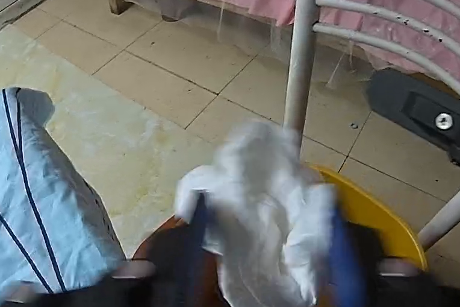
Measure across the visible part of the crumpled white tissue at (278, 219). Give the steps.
Real size ≈ 4.7 cm
Opposite edges: (217, 256), (333, 187)
Size in the image = √((333 - 217)² + (256 - 187)²) = 135 px
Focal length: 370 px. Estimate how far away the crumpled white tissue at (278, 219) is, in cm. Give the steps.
Distance = focal length × real size / size in the image = 370 × 4.7 / 135 = 12.9 cm
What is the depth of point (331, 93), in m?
1.336
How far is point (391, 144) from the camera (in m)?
1.189
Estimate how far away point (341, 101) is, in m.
1.311
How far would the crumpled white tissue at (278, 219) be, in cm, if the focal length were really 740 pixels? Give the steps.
Distance = focal length × real size / size in the image = 740 × 4.7 / 135 = 25.8 cm
